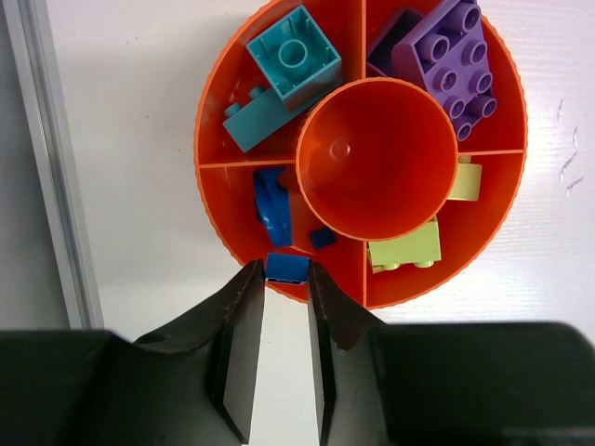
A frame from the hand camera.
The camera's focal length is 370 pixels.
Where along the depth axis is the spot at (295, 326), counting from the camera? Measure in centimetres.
28.6 centimetres
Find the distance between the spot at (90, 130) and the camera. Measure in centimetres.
24.1 centimetres
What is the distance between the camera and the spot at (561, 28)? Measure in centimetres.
24.0 centimetres
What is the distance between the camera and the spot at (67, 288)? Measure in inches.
10.8 inches
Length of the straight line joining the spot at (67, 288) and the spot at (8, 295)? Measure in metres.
0.054 metres
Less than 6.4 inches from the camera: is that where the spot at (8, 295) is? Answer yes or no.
no
